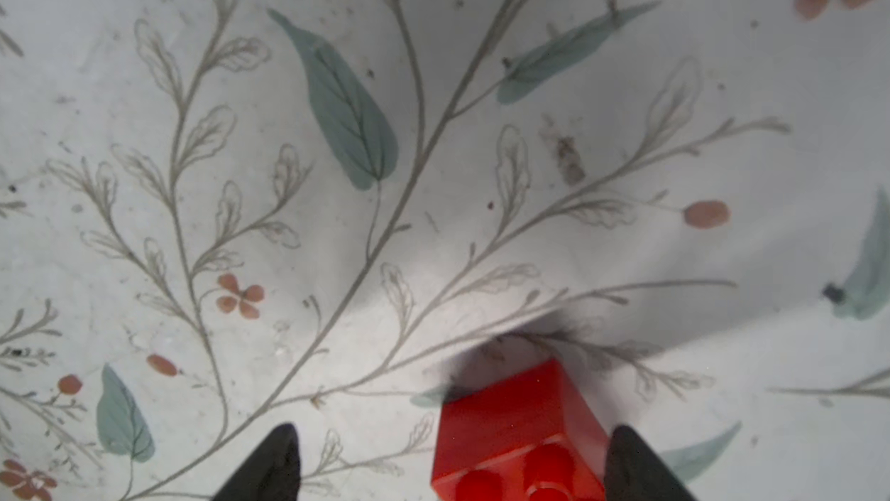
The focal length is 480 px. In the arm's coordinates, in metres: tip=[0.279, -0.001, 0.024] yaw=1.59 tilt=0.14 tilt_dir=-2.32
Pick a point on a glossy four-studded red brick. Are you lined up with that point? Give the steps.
Glossy four-studded red brick: at (523, 470)
Spot straight below the gripper: (464, 417)
Gap right in the picture ≈ 0.013 m
Gap up in the picture ≈ -0.003 m
Picture right, in the arm's axes = (cos(yaw), sin(yaw)) = (cos(1.59), sin(1.59)) = (-0.019, 1.000)
Picture up, in the arm's axes = (-sin(yaw), cos(yaw)) = (-1.000, -0.019)
Move = gap right * picture right + gap up * picture up = 0.013 * (-0.019, 1.000) + (-0.003) * (-1.000, -0.019) = (0.003, 0.013) m
Target = tip + move = (0.279, -0.001) + (0.003, 0.013) = (0.282, 0.012) m
Length of the move = sqrt(0.003^2 + 0.013^2) = 0.013 m
Lined up (within 0.02 m)? 0.013 < 0.02, so yes
